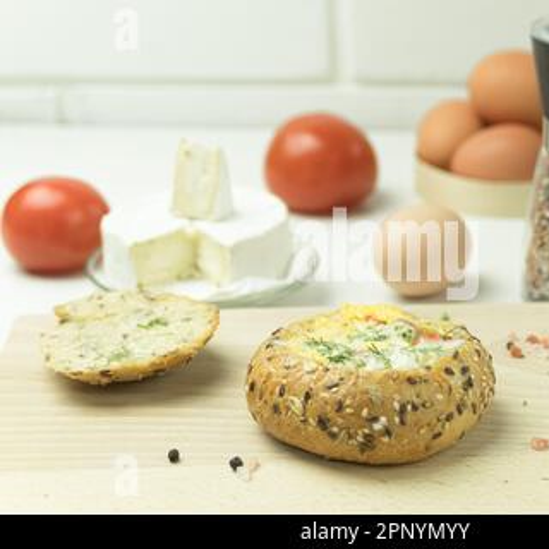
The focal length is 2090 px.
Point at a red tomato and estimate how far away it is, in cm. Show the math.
Pixel: (319, 163)
Opposite edges: (266, 158), (376, 170)
Apparent size = √((376 - 266)² + (170 - 158)²) = 111 px
Actual size ≈ 6.2 cm
Distance from the camera = focal length × actual size / apparent size = 2090 × 6.2 / 111 = 116.7 cm
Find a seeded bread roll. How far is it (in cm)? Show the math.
Pixel: (369, 385)
Opposite edges: (246, 385), (494, 381)
Apparent size = √((494 - 246)² + (385 - 381)²) = 248 px
Actual size ≈ 10.3 cm
Distance from the camera = focal length × actual size / apparent size = 2090 × 10.3 / 248 = 86.8 cm
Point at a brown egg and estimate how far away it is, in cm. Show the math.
Pixel: (421, 249)
Opposite edges: (381, 275), (462, 222)
Apparent size = √((462 - 381)² + (275 - 222)²) = 97 px
Actual size ≈ 4.8 cm
Distance from the camera = focal length × actual size / apparent size = 2090 × 4.8 / 97 = 103.4 cm
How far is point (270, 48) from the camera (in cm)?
131.4
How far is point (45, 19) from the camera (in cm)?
132.7
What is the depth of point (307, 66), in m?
1.316
